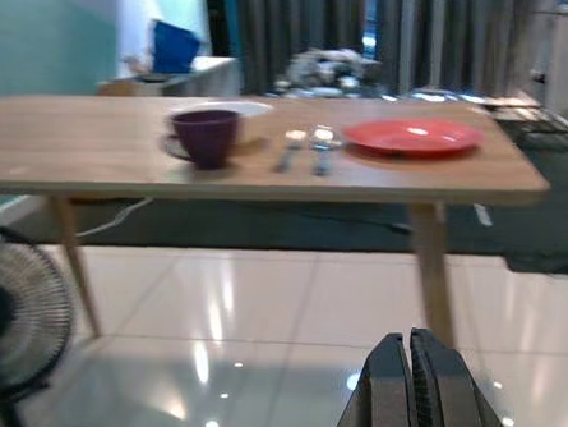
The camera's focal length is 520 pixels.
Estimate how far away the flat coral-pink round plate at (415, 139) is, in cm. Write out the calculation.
Physical span ≈ 19.3 cm
Opposite edges: (346, 139), (481, 139)
Span in the image = 481 - 346 = 135 px
Distance from the camera = focal length · physical span / span in the image = 520 · 19.3 / 135 = 74.3 cm
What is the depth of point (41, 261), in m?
0.857
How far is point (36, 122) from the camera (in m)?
0.926
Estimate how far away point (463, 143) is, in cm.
72.4
